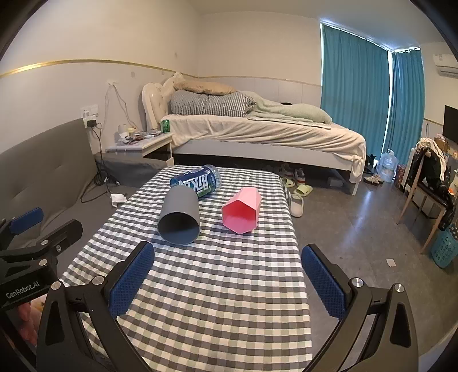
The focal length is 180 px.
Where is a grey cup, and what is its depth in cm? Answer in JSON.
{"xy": [179, 225], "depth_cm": 32.3}
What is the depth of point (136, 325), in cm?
15.1
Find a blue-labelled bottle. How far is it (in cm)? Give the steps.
Location: (204, 180)
Edges: (191, 170), (201, 197)
Size in the image = √((201 - 191)² + (197 - 170)²) = 29 px
Actual size ≈ 6.6 cm
Distance = focal length × actual size / size in the image = 180 × 6.6 / 29 = 41.0 cm
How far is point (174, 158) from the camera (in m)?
1.708
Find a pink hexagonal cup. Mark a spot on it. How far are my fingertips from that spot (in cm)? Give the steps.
Where the fingertips would meet: pixel (229, 240), depth ≈ 12.9 cm
Pink hexagonal cup: pixel (240, 212), depth ≈ 30.3 cm
Ahead = object depth - fingertip depth = 30.3 - 12.9 = 17.4 cm
Right of the fingertips ≈ 2.0 cm
Down from the fingertips ≈ -0.2 cm
Straight-line distance = √(ahead² + right² + down²) = √(17.4² + 2.0² + (-0.2)²) = 17.5 cm
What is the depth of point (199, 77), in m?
2.547
